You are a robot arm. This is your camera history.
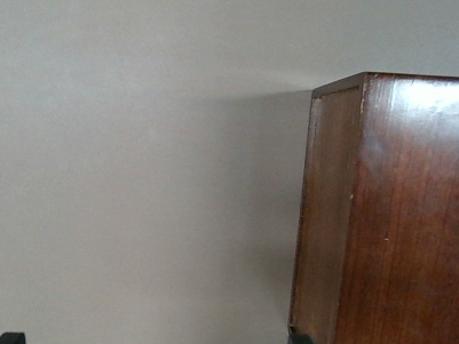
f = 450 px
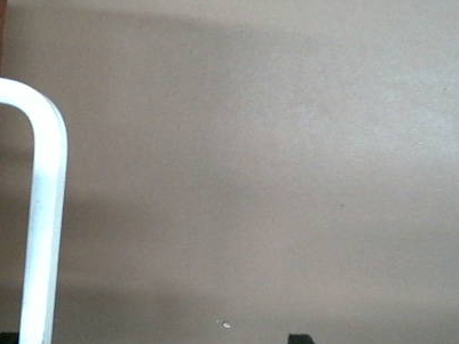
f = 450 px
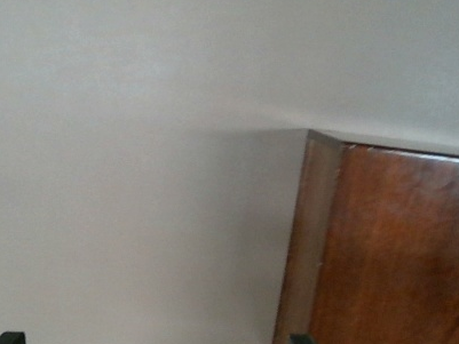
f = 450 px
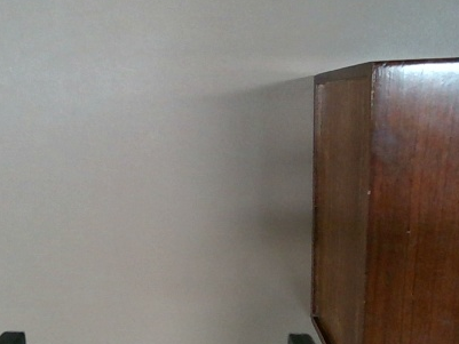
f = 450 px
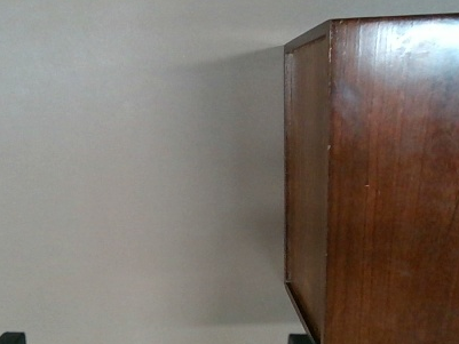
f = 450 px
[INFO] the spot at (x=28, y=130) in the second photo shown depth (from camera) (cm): 27.1
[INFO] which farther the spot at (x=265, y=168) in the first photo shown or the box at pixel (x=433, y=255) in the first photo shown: spot at (x=265, y=168) in the first photo shown
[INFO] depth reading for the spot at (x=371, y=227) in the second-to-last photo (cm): 41.5
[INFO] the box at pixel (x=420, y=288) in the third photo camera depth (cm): 41.5
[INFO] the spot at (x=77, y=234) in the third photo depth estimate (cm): 63.9
